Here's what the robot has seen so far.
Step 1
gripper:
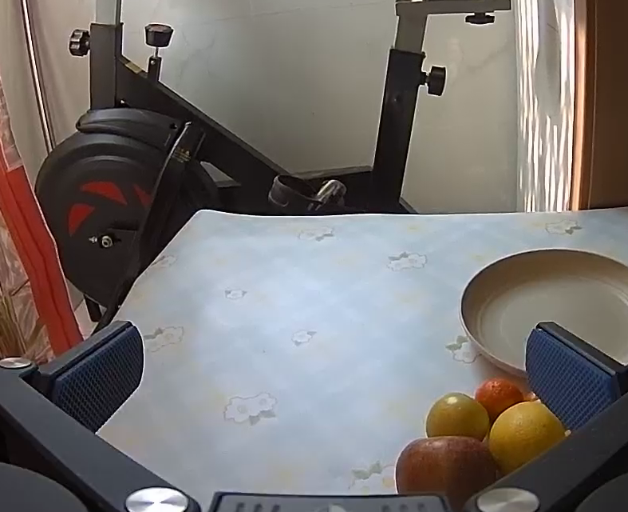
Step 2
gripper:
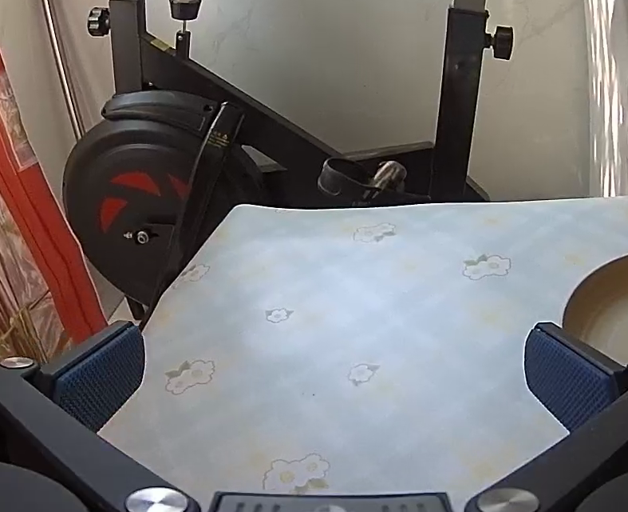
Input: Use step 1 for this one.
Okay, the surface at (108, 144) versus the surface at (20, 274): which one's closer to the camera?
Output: surface at (20, 274)
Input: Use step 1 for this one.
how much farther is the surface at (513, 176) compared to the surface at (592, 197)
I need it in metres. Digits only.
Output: 0.646
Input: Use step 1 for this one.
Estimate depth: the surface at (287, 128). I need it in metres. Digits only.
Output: 1.391
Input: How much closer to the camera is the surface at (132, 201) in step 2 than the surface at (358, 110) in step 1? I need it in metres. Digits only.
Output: 0.208
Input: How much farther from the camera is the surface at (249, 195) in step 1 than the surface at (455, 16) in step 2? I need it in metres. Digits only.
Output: 0.348
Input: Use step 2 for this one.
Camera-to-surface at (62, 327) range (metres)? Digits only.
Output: 0.855
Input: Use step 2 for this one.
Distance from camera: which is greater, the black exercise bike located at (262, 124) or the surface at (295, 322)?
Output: black exercise bike located at (262, 124)
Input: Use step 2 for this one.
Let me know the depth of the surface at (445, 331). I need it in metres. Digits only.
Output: 0.477
